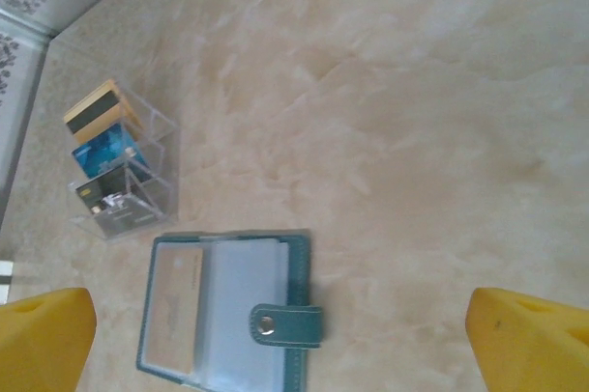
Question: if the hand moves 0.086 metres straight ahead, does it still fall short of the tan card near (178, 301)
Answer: yes

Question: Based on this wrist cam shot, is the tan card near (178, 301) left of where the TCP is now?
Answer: yes

